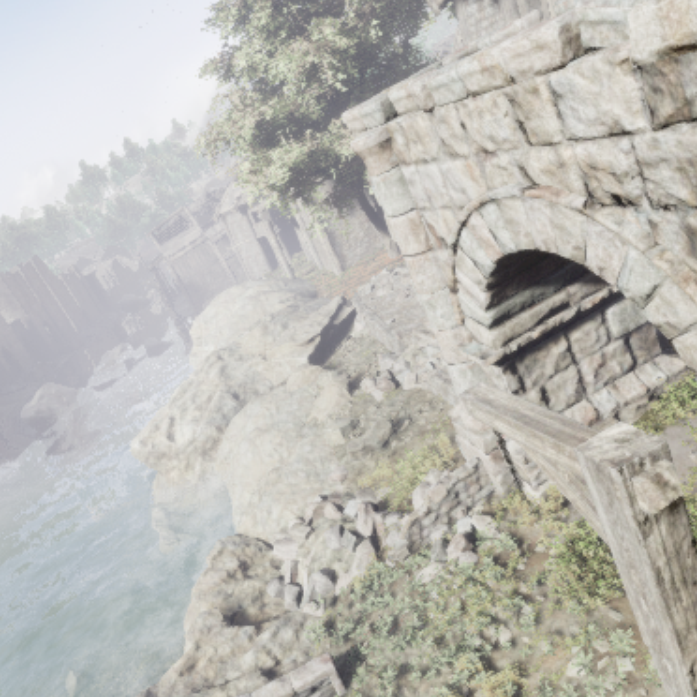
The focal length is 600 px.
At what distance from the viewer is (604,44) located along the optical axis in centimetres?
493

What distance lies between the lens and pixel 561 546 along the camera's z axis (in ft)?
27.5

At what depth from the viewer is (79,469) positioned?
32.3m

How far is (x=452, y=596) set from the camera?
9190mm

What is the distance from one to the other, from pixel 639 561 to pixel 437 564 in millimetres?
6981

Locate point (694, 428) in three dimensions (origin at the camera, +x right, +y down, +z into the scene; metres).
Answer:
(4.72, 1.15, 9.15)

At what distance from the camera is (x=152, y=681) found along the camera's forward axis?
42.8 feet

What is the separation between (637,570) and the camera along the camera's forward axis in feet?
11.0

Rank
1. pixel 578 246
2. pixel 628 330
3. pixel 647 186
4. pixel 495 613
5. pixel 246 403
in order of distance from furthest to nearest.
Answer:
pixel 246 403 → pixel 628 330 → pixel 495 613 → pixel 578 246 → pixel 647 186

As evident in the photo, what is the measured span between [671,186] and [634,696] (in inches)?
209

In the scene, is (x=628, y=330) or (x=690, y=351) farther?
(x=628, y=330)

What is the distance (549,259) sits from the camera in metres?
8.56

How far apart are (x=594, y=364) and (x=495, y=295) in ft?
7.84

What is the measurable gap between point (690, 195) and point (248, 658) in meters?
9.93

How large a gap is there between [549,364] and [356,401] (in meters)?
7.79

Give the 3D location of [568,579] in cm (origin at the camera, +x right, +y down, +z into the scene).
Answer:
(285, 310, 834)

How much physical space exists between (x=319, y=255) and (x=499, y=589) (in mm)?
30880

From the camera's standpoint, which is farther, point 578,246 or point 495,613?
point 495,613

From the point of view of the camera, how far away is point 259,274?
48.9 m

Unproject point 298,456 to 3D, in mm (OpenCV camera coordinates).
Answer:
(-1386, 2865, 15667)

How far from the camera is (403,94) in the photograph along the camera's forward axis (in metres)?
7.98

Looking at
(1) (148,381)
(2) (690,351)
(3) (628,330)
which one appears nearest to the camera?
(2) (690,351)

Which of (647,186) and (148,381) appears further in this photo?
(148,381)
